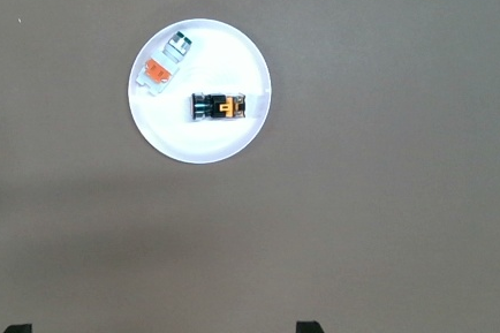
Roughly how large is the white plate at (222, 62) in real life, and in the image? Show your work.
Real span ≈ 18.4 cm
Edge pixels: (199, 20), (199, 163)
Apparent span = 163 - 20 = 143 px
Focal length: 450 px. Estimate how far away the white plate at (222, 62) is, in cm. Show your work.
Distance from the camera = focal length × real span / apparent span = 450 × 18.4 / 143 = 57.9 cm
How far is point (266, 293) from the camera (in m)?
0.630
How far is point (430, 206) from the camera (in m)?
0.604
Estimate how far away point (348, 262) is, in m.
0.619
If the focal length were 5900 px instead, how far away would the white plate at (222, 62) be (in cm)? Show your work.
Distance from the camera = focal length × real span / apparent span = 5900 × 18.4 / 143 = 759.2 cm
